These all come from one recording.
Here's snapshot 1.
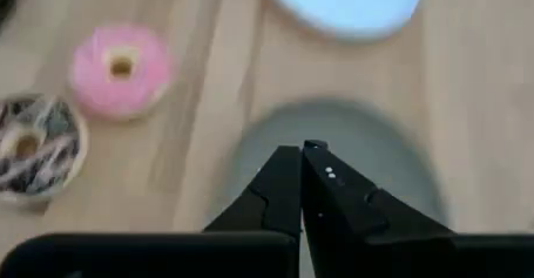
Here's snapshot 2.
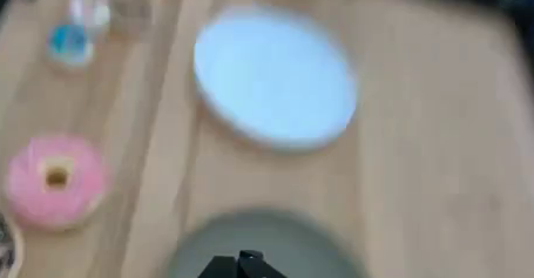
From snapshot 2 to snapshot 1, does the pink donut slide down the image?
no
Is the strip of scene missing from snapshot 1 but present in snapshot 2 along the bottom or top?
top
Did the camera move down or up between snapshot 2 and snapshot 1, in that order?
down
